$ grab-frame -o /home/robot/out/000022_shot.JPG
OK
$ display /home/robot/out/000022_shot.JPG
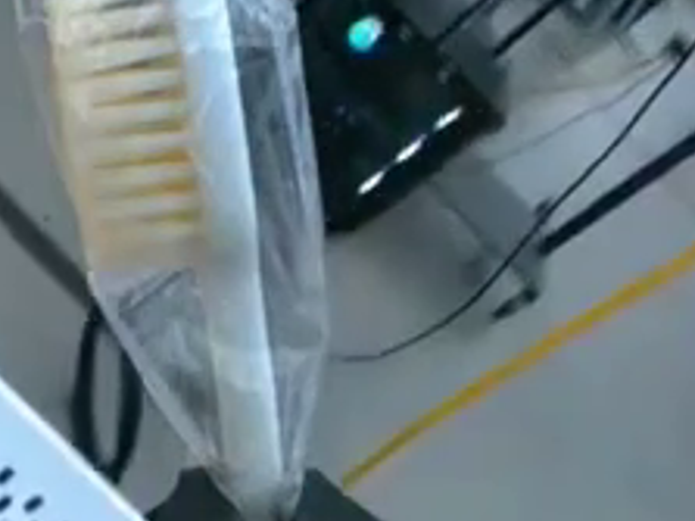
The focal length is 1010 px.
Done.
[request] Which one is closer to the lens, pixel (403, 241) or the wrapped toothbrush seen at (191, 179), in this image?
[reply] Looking at pixel (403, 241) and the wrapped toothbrush seen at (191, 179), what sits nearer the lens is the wrapped toothbrush seen at (191, 179).
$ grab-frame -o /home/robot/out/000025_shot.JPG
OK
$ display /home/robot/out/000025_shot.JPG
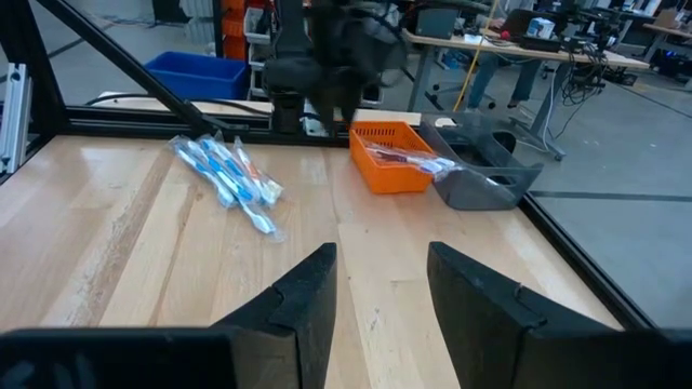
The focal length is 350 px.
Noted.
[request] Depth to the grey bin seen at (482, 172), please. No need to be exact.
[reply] In this image, the depth of the grey bin seen at (482, 172) is roughly 0.5m.
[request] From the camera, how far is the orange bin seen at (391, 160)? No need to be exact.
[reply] The orange bin seen at (391, 160) has a depth from the camera of 0.5m.
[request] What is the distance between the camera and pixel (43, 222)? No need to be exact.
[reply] Pixel (43, 222) has a depth from the camera of 0.4m.
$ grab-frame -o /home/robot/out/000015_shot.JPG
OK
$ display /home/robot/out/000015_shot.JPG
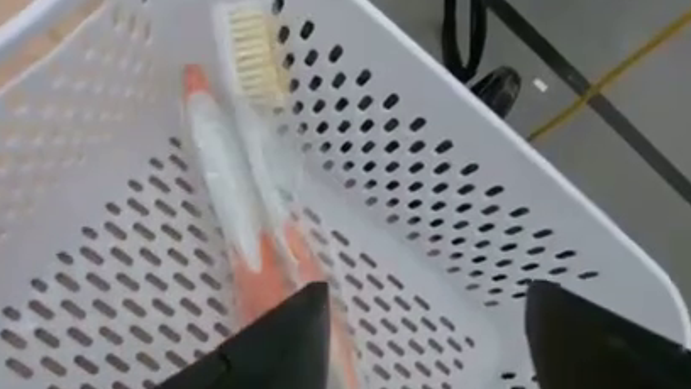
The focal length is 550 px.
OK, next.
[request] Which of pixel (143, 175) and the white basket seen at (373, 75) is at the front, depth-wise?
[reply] Between pixel (143, 175) and the white basket seen at (373, 75), the one more in the foreground is the white basket seen at (373, 75).
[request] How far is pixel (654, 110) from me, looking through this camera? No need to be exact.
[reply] The scene depth at pixel (654, 110) is 1.6m.
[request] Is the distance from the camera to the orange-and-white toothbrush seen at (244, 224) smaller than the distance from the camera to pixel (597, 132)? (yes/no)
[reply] Yes
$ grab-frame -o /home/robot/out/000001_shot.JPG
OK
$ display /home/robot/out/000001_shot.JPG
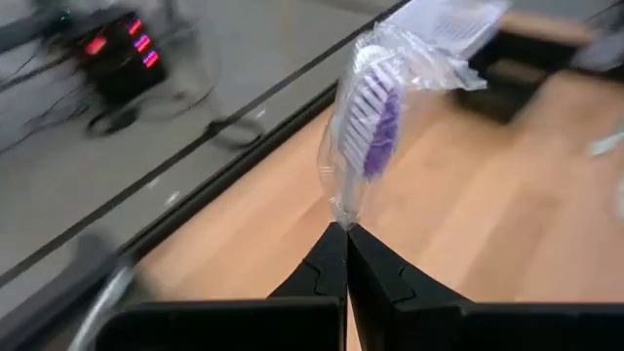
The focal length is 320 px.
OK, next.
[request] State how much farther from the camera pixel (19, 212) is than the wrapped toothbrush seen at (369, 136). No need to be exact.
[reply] Relative to the camera, pixel (19, 212) is deeper than the wrapped toothbrush seen at (369, 136) by 1.5m.
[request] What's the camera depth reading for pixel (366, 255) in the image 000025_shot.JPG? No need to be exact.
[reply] The camera sees pixel (366, 255) in the image 000025_shot.JPG at a depth of 0.4m.
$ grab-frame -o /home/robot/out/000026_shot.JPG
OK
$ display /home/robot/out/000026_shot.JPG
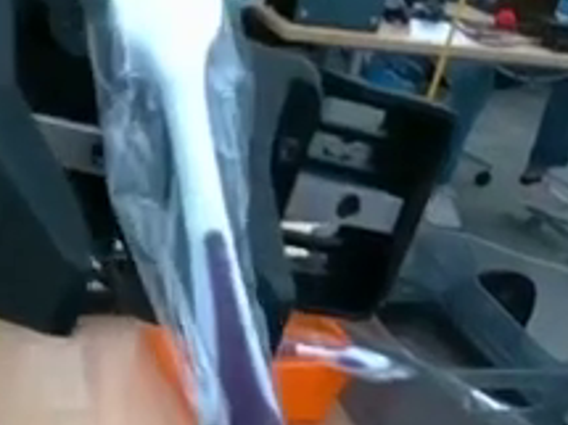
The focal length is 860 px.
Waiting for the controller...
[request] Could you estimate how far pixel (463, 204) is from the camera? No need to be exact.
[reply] The camera is separated from pixel (463, 204) by 3.5m.
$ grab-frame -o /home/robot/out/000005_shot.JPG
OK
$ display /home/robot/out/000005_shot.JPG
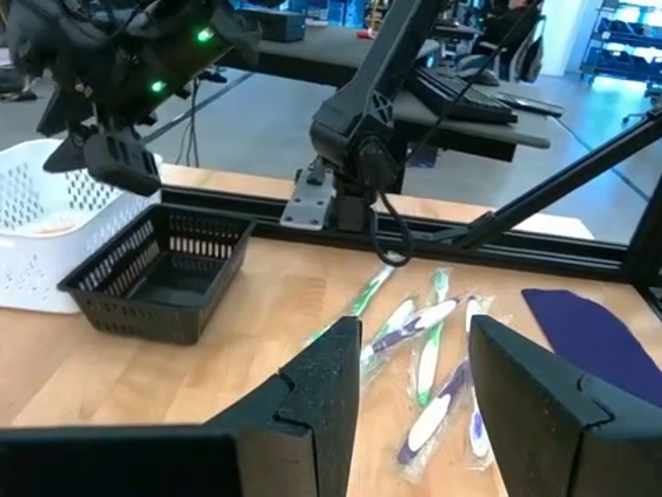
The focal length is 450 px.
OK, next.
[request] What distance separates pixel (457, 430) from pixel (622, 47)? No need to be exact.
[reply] Pixel (457, 430) and pixel (622, 47) sit about 5.2m from each other.
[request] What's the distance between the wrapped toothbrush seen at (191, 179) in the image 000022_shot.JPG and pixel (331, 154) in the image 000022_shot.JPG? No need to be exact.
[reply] Measured in 3D, the distance from the wrapped toothbrush seen at (191, 179) in the image 000022_shot.JPG to pixel (331, 154) in the image 000022_shot.JPG is 2.3m.
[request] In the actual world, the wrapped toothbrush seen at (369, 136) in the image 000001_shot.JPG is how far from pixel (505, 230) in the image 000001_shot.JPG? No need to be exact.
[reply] distance from the wrapped toothbrush seen at (369, 136) in the image 000001_shot.JPG to pixel (505, 230) in the image 000001_shot.JPG is roughly 0.3m
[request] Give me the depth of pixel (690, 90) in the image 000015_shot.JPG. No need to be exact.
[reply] Pixel (690, 90) in the image 000015_shot.JPG lies at roughly 1.7m from the camera.
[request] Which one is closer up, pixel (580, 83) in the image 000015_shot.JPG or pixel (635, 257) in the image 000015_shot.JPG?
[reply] Of pixel (580, 83) in the image 000015_shot.JPG and pixel (635, 257) in the image 000015_shot.JPG, the lower depth value goes to pixel (635, 257) in the image 000015_shot.JPG.
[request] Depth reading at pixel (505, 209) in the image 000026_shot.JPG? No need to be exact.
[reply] In camera coordinates, pixel (505, 209) in the image 000026_shot.JPG has a depth of 3.6m.
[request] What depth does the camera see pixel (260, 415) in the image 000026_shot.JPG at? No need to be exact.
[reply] In camera coordinates, pixel (260, 415) in the image 000026_shot.JPG has a depth of 0.1m.
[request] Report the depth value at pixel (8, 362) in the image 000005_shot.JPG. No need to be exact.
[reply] Along the camera's viewing axis, pixel (8, 362) in the image 000005_shot.JPG is 0.4m out.
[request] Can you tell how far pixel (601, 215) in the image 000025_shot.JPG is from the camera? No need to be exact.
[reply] From where the picture was taken, pixel (601, 215) in the image 000025_shot.JPG is about 2.2m away.
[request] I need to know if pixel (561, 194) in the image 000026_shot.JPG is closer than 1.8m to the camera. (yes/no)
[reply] No
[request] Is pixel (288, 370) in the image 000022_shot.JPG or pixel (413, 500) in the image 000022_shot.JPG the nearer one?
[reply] For pixel (288, 370) in the image 000022_shot.JPG versus pixel (413, 500) in the image 000022_shot.JPG, closer to the camera is pixel (288, 370) in the image 000022_shot.JPG.
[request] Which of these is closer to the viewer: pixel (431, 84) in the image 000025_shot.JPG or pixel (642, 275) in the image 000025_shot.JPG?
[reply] Of pixel (431, 84) in the image 000025_shot.JPG and pixel (642, 275) in the image 000025_shot.JPG, the shallower in depth is pixel (642, 275) in the image 000025_shot.JPG.
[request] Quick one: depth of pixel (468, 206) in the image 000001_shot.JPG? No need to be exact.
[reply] Looking through the camera, pixel (468, 206) in the image 000001_shot.JPG is about 0.4m away.
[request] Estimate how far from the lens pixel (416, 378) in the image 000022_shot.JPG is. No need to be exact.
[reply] The estimated depth of pixel (416, 378) in the image 000022_shot.JPG from the camera is 2.3m.
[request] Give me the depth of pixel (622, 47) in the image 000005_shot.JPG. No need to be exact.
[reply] Pixel (622, 47) in the image 000005_shot.JPG has a depth from the camera of 4.2m.
